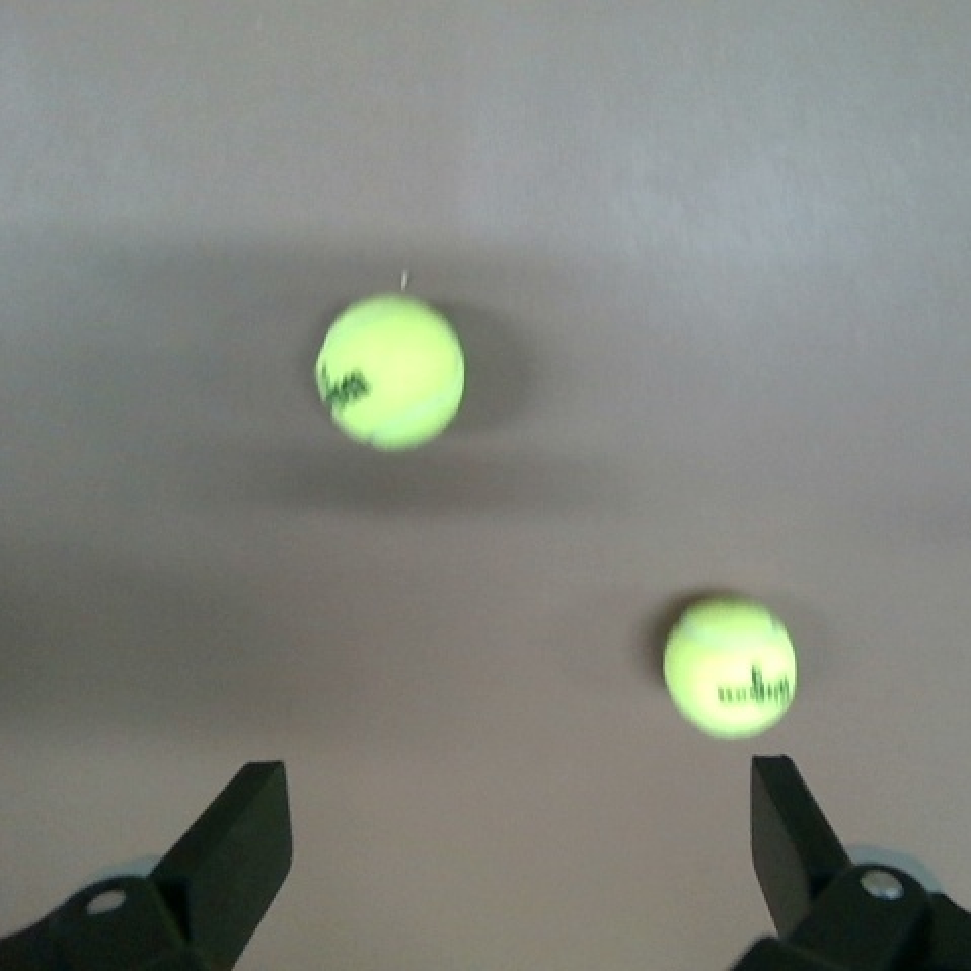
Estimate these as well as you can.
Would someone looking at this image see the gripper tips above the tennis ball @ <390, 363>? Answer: No.
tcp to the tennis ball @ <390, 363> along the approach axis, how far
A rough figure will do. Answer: 19 centimeters.
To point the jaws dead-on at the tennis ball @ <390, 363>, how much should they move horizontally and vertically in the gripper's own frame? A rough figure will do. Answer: 7 centimeters left, then 9 centimeters up.
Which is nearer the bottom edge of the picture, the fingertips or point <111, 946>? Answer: Point <111, 946>.
